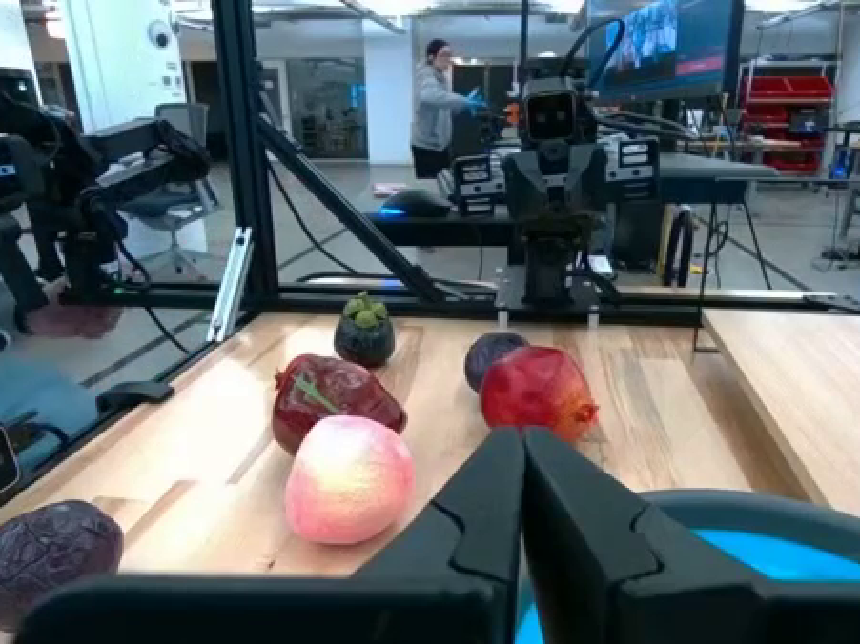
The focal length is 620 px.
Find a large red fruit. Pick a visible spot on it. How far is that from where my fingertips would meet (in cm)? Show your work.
Where the fingertips would meet: at (524, 453), depth ≈ 10.9 cm
Large red fruit: at (534, 393), depth ≈ 43.5 cm
Forward = object depth − fingertip depth = 43.5 − 10.9 = 32.6 cm
Right of the fingertips ≈ 3.9 cm
Down from the fingertips ≈ 1.4 cm
Straight-line distance = √(forward² + right² + down²) = √(32.6² + 3.9² + 1.4²) = 32.9 cm
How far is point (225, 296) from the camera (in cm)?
71.3
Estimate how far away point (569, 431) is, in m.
0.44
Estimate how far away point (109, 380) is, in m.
0.62
